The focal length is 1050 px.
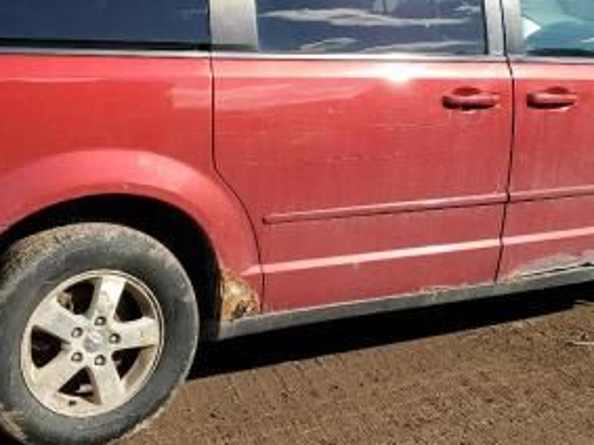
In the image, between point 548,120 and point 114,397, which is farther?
point 548,120

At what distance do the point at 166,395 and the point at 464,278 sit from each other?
134cm

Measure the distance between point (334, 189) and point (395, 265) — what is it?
1.45 ft

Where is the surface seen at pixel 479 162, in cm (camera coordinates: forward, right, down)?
(415, 72, -24)

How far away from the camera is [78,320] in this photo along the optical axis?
348 cm

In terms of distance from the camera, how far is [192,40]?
3546mm

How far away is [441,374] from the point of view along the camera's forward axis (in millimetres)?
4316

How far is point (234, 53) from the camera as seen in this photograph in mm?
3604

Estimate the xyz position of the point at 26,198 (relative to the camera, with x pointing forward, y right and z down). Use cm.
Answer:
(327, -85, -8)

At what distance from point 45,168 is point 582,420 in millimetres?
2138

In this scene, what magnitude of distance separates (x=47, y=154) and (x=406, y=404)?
1676 mm

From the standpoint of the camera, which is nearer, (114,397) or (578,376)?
(114,397)

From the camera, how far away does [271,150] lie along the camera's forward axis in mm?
3686

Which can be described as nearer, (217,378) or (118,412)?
(118,412)

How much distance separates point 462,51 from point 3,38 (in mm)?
1797

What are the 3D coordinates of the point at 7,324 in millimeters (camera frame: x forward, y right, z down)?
(3320, -917, 322)

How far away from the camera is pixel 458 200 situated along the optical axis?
415cm

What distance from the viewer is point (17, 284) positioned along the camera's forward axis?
3.30 metres

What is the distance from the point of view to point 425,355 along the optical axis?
14.8 feet

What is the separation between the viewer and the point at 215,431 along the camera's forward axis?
380 cm

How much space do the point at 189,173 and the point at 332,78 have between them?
0.64 metres
